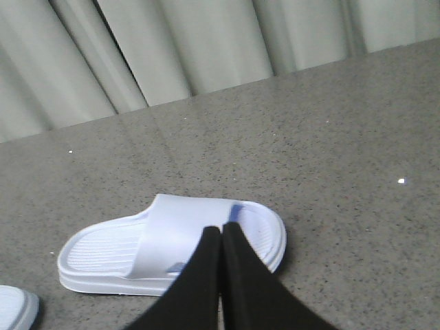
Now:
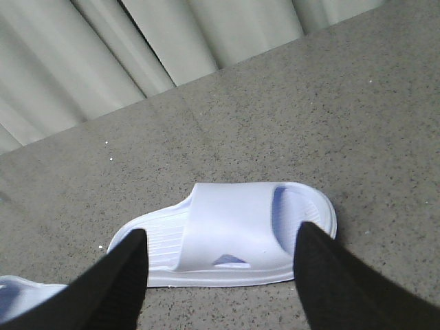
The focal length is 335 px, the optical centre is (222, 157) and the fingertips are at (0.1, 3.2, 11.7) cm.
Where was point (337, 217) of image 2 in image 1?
[288, 237]
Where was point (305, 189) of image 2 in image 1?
[261, 208]
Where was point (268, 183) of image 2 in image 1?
[226, 200]
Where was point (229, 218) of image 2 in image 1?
[186, 228]
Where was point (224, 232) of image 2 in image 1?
[179, 240]
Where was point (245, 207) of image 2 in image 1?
[202, 219]
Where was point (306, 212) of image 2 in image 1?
[260, 229]
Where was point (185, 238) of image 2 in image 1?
[140, 247]
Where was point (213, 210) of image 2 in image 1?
[171, 219]
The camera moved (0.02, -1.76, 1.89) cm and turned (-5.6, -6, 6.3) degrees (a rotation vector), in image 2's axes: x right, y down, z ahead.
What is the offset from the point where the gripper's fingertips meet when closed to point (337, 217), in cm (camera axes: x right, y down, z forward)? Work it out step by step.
Same point in image 1: (288, 237)
Lens distortion: small
With the camera's turn undone = (288, 237) rotated by (5.6, 6, -6.3) degrees = (331, 195)
Shift in y = 195 - 217 = -22 px
Pixels from centre = 195 - 157 = 38 px
Depth = (focal length * move down - pixels from centre * move ahead) / shift = (335 * (-1.76) - 38 * 1.89) / (-22) = (-589.6 - 71.82) / (-22) = -661.42 / (-22) = 30.1 cm
Right of the camera = (x - centre x) * depth / focal length = (337 - 222) * 30.1 / 335 = 10.3 cm
Down from the camera = (y - centre y) * depth / focal length = (217 - 157) * 30.1 / 335 = 5.4 cm
From the fingertips = (right, down, depth) - fingertips = (10.3, 5.4, 30.1) - (0.1, 3.2, 11.7) = (10.2, 2.2, 18.4) cm
Between the fingers? no
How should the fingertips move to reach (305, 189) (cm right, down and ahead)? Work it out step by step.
Same point in image 1: (261, 208)
Lens distortion: small
With the camera's turn undone = (261, 208) rotated by (5.6, 6, -6.3) degrees = (300, 169)
Shift in y = 169 - 189 = -20 px
Pixels from centre = 169 - 157 = 12 px
Depth = (focal length * move down - pixels from centre * move ahead) / shift = (335 * (-1.76) - 12 * 1.89) / (-20) = (-589.6 - 22.68) / (-20) = -612.28 / (-20) = 30.6 cm
Right of the camera = (x - centre x) * depth / focal length = (305 - 222) * 30.6 / 335 = 7.6 cm
Down from the camera = (y - centre y) * depth / focal length = (189 - 157) * 30.6 / 335 = 2.9 cm
From the fingertips = (right, down, depth) - fingertips = (7.6, 2.9, 30.6) - (0.1, 3.2, 11.7) = (7.5, -0.3, 18.9) cm
Between the fingers? no
